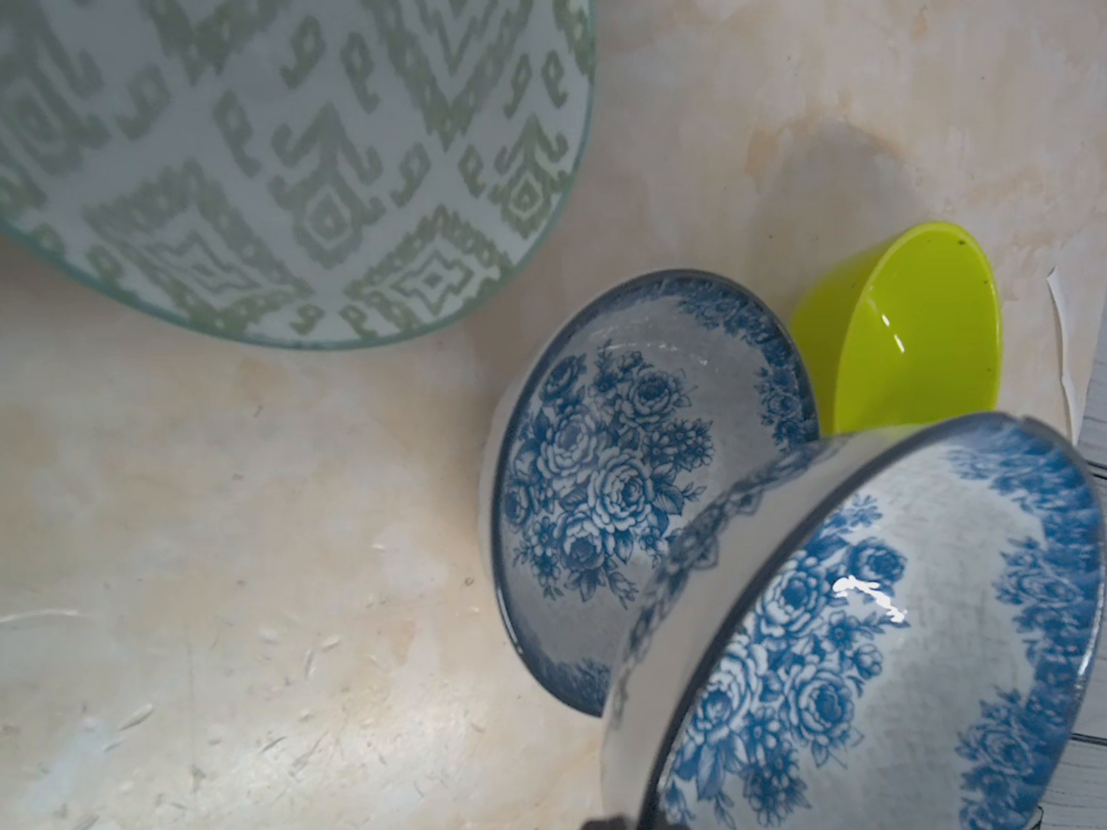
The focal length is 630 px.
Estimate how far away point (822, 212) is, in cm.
27.0
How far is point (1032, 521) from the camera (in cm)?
12.6
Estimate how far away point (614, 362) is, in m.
0.162
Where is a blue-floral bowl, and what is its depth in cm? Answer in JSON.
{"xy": [665, 392], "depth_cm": 17.3}
